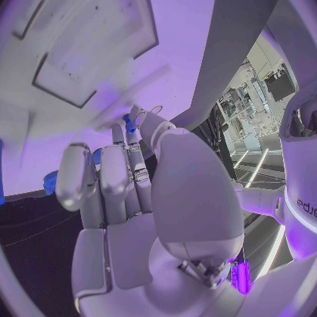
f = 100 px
- camera-to-pixel (201, 129) distance: 64.9 cm.
- shallower of pixel (118, 118) and pixel (101, 100): Pixel (101, 100).
- camera-to-pixel (70, 124) distance: 8.4 cm.
- pixel (132, 90) farther than pixel (75, 108) by: 2.4 cm.
- lens-to-pixel (74, 140) distance: 10.7 cm.
